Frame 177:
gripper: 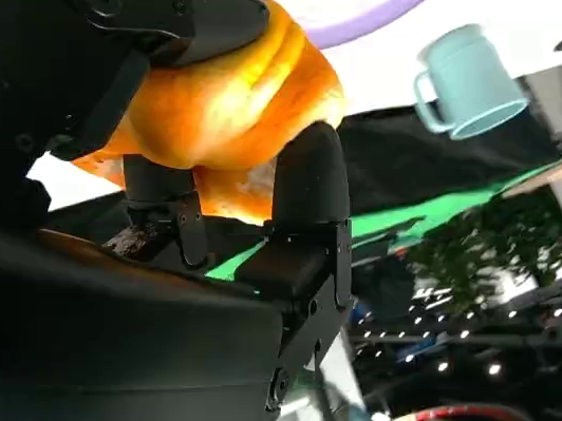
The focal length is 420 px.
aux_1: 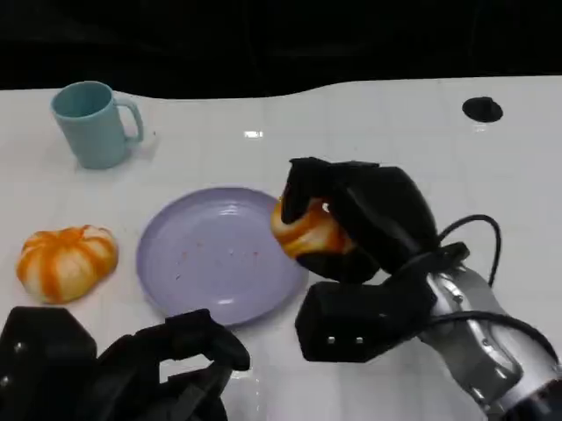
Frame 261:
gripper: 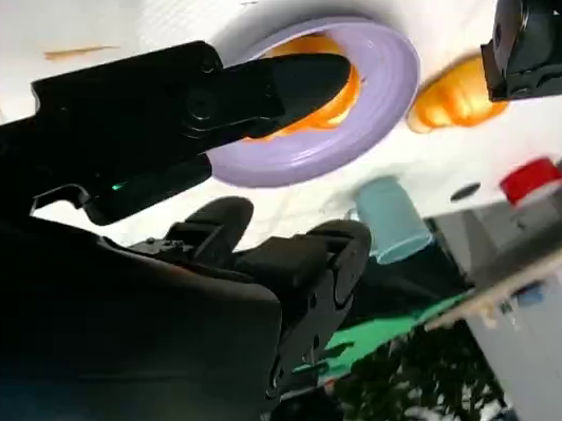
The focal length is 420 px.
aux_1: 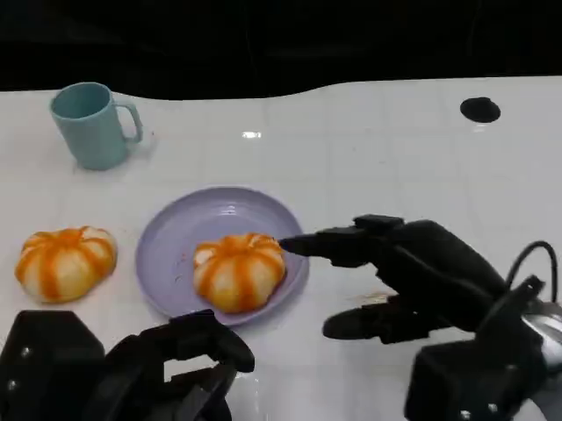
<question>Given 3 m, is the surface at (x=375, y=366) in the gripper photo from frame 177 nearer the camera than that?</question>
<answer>no</answer>
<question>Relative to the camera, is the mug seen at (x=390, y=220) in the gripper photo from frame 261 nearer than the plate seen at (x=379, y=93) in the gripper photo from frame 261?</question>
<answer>no</answer>
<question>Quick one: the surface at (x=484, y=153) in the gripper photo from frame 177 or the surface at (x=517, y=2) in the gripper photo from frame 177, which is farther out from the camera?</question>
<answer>The more distant is the surface at (x=484, y=153) in the gripper photo from frame 177.</answer>
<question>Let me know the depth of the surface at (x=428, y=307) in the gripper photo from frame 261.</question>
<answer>That's 1.04 m.</answer>
